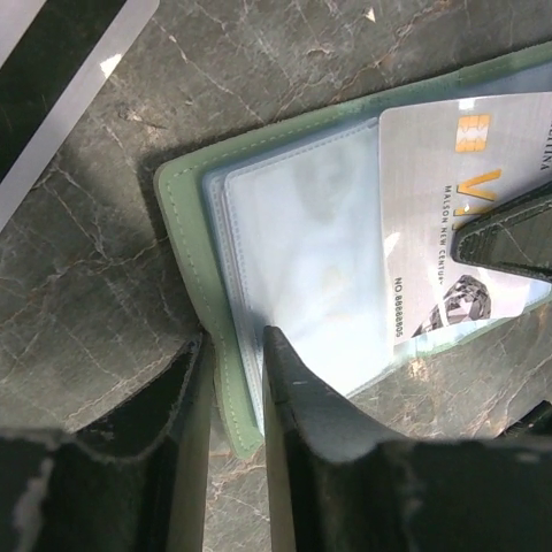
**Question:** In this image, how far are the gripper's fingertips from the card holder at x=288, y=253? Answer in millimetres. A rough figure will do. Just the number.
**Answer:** 30

